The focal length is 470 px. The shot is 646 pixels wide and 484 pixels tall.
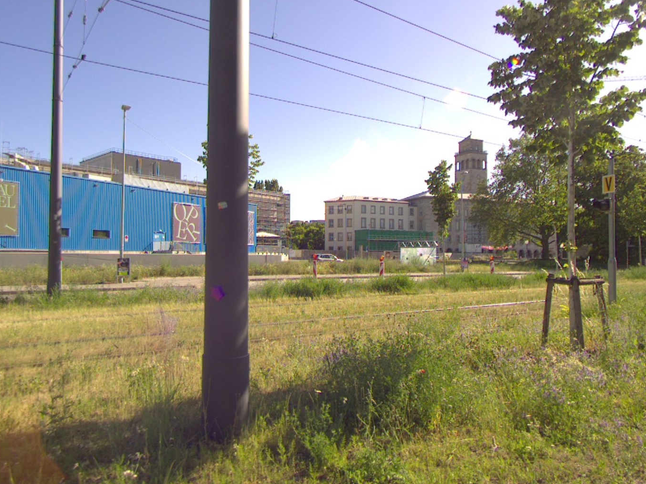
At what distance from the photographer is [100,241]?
4446 centimetres

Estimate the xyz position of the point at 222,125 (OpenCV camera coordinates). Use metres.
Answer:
(-0.77, -0.85, 3.49)

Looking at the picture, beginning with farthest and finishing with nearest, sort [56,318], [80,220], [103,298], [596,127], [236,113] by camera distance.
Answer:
[80,220] → [103,298] → [56,318] → [596,127] → [236,113]

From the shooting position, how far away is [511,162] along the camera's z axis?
8350 centimetres

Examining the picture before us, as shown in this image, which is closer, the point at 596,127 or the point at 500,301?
the point at 596,127

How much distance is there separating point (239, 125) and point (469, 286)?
57.2 ft

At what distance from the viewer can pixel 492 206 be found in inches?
3177

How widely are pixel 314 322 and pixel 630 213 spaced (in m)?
33.4

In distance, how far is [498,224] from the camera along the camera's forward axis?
7869cm

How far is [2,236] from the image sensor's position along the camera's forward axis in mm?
36475

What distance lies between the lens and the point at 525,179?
7681 cm

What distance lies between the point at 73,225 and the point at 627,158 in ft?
207

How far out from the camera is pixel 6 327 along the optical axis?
755cm

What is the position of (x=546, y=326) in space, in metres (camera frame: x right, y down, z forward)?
(3.44, 1.26, 7.63)

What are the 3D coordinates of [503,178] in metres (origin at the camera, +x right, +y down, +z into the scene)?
(29.36, -10.02, 80.12)

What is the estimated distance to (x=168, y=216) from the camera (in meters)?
52.3

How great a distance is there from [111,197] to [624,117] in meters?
46.9

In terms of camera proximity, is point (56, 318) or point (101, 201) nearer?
point (56, 318)

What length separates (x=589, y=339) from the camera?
22.5 ft

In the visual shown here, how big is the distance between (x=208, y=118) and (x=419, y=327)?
15.1 ft

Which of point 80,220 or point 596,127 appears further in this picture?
point 80,220

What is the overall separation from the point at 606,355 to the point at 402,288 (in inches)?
457

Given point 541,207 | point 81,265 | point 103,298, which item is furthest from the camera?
point 541,207
